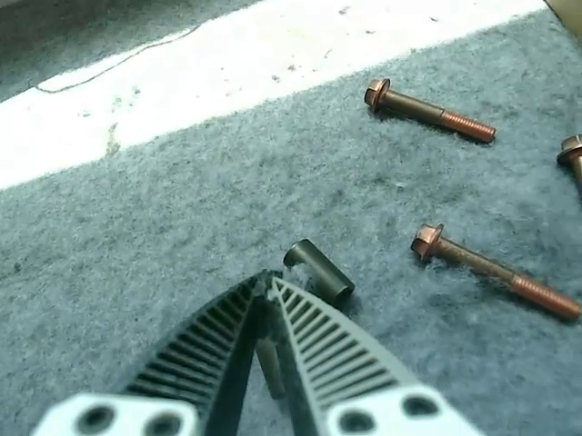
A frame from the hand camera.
(1) Which one is deeper in the image, the spot at 129,302 or the spot at 486,339?
Solution: The spot at 129,302.
(2) How far is the spot at 119,391 from me, looking through this camera?
Solution: 7.5 centimeters.
(3) Which of these two is further from the camera: the spot at 32,202, the spot at 430,229?
Solution: The spot at 32,202.
